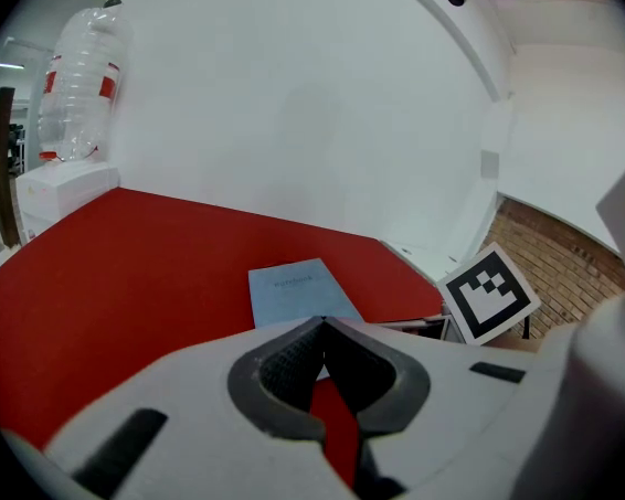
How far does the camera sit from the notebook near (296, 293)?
approx. 28.0 cm

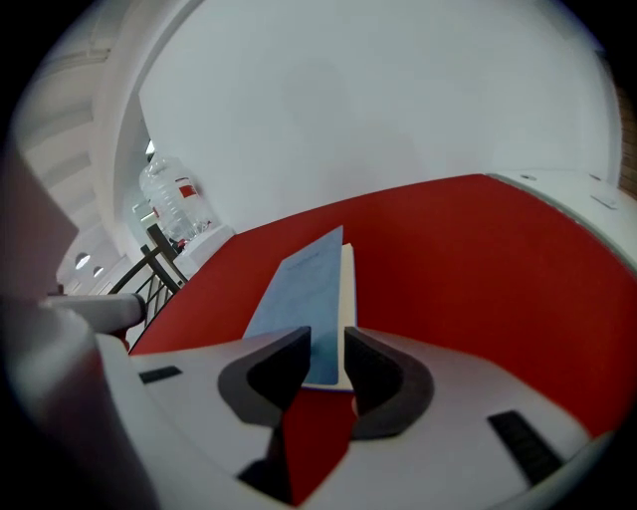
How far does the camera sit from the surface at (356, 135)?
approx. 41.0 cm

